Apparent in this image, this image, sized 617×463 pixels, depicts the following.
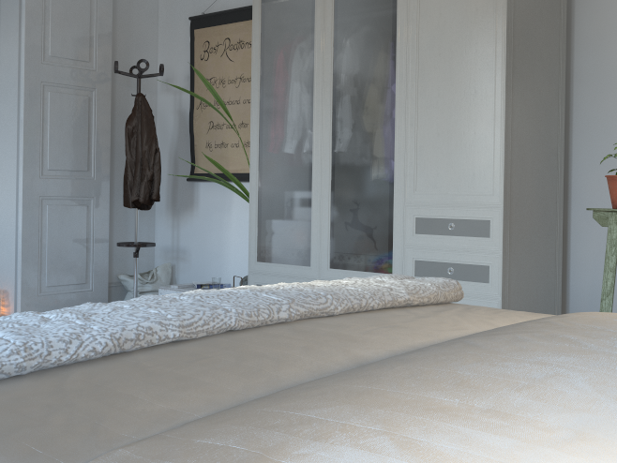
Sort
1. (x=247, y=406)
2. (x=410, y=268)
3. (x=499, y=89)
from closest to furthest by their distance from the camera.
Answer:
(x=247, y=406), (x=499, y=89), (x=410, y=268)

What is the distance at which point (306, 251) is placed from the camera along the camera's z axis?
6529 millimetres

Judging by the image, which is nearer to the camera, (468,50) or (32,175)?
(468,50)

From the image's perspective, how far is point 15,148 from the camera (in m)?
5.09

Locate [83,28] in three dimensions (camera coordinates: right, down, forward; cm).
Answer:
(-146, -132, 531)

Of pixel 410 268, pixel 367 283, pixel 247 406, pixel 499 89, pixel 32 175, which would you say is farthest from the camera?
pixel 32 175

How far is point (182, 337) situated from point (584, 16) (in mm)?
3227

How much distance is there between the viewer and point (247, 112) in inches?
210

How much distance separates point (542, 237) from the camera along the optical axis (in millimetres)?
3790

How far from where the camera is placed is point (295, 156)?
6691 mm

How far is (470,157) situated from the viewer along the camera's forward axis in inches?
140

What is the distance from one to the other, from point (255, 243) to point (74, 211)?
1.59 m

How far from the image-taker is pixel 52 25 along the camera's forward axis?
513 cm

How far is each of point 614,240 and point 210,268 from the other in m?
2.92

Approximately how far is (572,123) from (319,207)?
4.19 ft

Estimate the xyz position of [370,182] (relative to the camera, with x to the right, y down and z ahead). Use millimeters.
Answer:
(468, -372, 6284)

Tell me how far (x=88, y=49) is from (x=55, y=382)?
14.9ft

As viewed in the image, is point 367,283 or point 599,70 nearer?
point 367,283

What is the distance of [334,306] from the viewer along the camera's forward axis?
1735mm

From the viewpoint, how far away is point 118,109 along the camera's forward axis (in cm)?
567

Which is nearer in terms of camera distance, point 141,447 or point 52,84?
point 141,447

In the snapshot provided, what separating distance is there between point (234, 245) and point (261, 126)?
2058 mm

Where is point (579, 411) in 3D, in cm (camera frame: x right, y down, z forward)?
(28, 18, 88)
